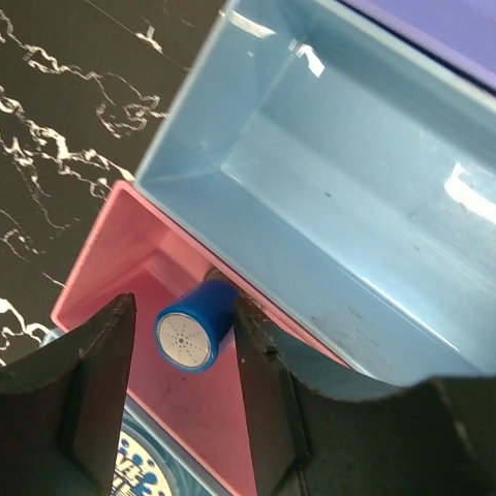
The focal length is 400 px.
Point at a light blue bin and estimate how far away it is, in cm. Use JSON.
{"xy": [336, 164], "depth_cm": 16.9}
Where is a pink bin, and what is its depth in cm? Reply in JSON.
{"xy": [136, 252], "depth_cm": 19.6}
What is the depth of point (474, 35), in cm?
13.8
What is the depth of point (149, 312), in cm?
20.2
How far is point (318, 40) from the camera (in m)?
0.157
